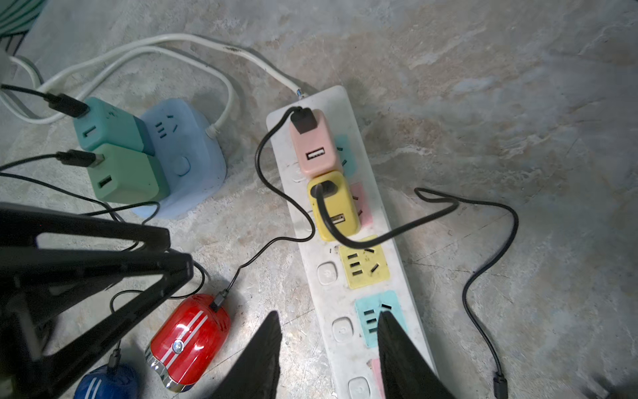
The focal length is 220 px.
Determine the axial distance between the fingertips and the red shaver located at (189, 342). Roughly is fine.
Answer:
Still 6 centimeters.
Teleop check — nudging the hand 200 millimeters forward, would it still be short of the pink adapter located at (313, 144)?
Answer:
nope
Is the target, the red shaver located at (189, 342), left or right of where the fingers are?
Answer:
It's left for the red shaver located at (189, 342).
